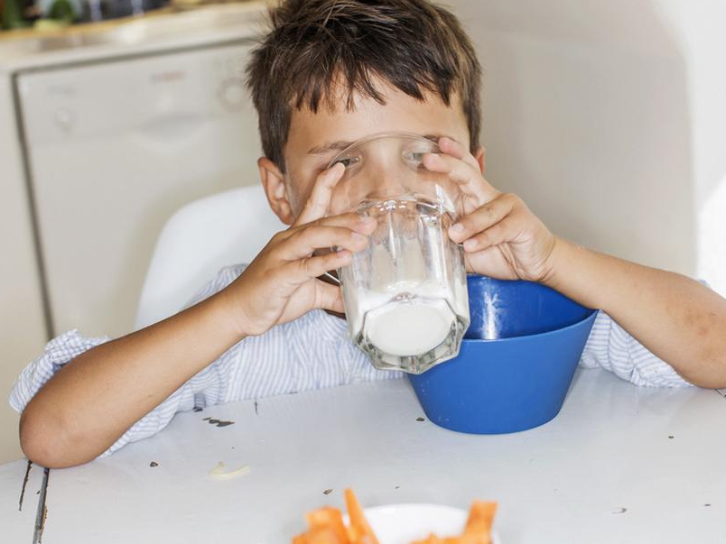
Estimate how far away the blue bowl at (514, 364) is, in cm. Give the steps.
Edges: (539, 284), (464, 434)
Actual size ≈ 13.2 cm
Apparent size = √((539 − 464)² + (434 − 284)²) = 168 px
Focal length ≈ 1070 px
Distance from the camera = focal length × actual size ÷ apparent size = 1070 × 13.2 ÷ 168 = 84.1 cm
